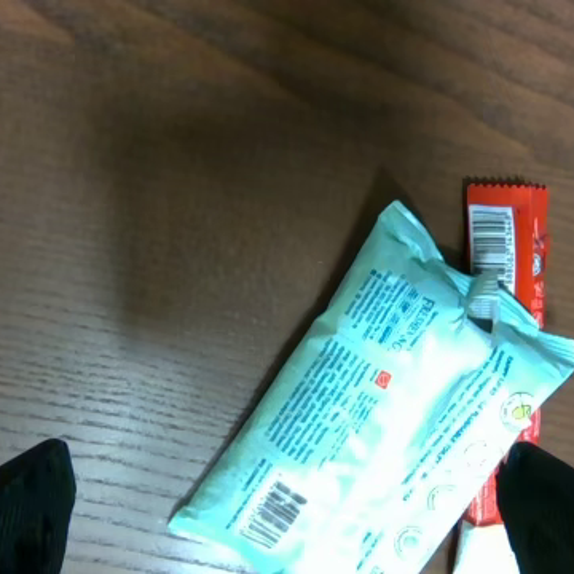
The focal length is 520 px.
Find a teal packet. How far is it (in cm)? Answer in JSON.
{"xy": [391, 416], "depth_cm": 16.3}
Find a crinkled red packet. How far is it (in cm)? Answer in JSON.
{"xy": [507, 206], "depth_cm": 18.3}
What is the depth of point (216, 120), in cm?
17.2
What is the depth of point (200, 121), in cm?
17.1
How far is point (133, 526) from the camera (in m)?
0.18
